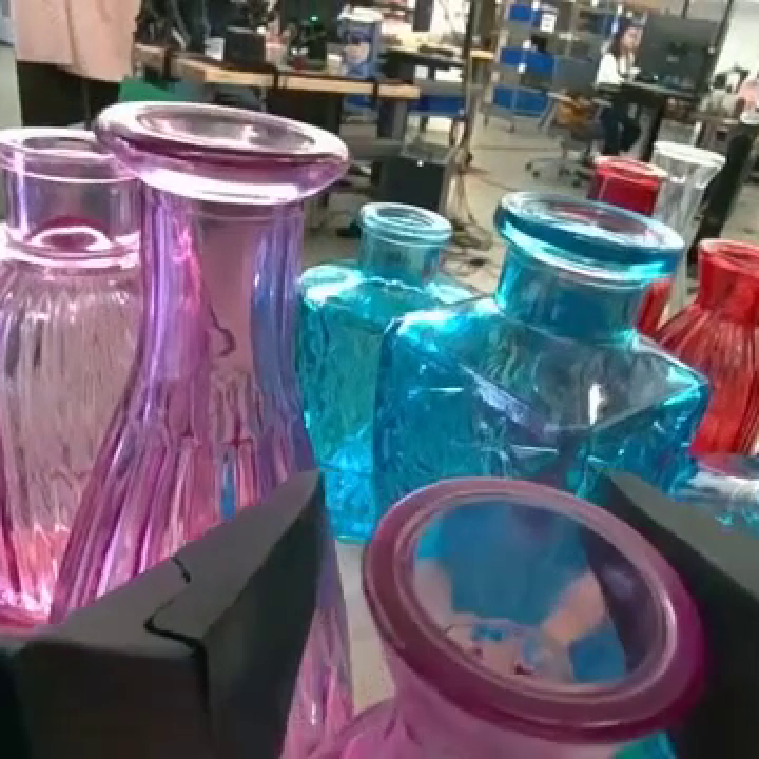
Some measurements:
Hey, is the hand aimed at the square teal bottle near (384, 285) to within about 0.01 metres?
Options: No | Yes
No
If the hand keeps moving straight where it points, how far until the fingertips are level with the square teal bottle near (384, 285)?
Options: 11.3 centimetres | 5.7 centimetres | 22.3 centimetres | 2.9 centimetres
11.3 centimetres
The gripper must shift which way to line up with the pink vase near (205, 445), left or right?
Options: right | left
left
